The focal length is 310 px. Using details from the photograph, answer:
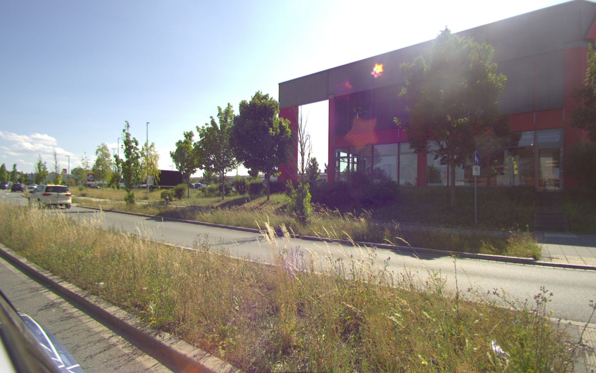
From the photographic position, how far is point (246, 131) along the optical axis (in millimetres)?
21190

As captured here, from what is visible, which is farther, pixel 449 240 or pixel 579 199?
pixel 579 199

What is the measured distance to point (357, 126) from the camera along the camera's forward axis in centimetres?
2629

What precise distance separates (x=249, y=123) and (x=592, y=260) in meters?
18.0

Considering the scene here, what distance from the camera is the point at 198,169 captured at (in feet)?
86.6

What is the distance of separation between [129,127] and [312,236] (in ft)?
57.3

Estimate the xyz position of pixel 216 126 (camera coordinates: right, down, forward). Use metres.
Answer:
(-6.59, -4.90, 26.64)

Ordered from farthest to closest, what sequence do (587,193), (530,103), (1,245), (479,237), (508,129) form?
(530,103), (587,193), (508,129), (479,237), (1,245)

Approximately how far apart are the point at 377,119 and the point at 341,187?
820 cm

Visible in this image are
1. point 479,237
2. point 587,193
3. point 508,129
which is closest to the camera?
point 479,237

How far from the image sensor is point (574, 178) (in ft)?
58.0

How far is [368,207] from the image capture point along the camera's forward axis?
1833cm

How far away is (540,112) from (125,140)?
27.1m

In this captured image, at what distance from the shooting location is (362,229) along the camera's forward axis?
1165cm

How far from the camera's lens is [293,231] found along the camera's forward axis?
1142 centimetres

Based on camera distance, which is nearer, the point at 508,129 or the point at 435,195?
the point at 508,129

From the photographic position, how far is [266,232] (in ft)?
39.0

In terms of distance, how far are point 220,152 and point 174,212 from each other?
9.48 meters

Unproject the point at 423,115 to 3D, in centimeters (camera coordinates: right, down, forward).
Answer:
(715, -373, 1696)

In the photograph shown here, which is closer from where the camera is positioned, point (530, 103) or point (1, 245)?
point (1, 245)

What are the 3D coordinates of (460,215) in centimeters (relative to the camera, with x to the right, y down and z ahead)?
(796, 141, 1477)

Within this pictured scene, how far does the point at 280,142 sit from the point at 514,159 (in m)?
15.5

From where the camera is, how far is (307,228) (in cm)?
1215
